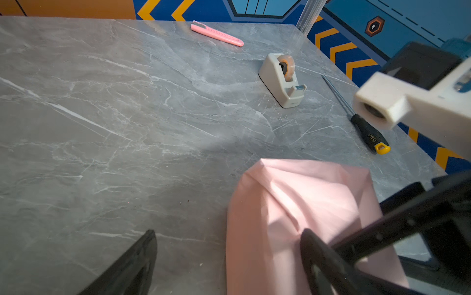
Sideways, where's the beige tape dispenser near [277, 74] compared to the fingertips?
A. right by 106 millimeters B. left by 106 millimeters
A.
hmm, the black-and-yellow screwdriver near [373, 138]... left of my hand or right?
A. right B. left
A.
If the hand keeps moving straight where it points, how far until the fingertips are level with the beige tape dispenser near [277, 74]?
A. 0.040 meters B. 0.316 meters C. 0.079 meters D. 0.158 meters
B.
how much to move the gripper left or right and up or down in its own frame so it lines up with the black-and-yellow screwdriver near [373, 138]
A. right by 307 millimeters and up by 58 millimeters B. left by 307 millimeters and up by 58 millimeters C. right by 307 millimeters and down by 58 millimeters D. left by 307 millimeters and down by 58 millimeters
C.
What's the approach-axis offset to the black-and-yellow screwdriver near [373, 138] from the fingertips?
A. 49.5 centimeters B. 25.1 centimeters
B.
